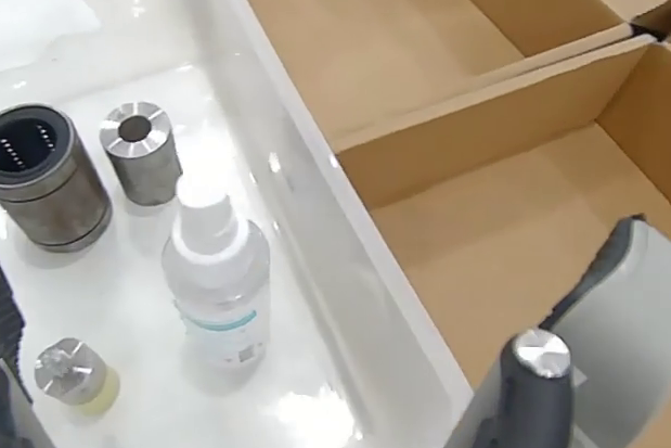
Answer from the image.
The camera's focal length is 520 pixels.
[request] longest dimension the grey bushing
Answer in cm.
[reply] 6.0 centimetres
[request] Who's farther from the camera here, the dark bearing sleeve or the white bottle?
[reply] The dark bearing sleeve
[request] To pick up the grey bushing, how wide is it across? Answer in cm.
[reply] 3.5 centimetres
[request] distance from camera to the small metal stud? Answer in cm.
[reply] 22.0 centimetres
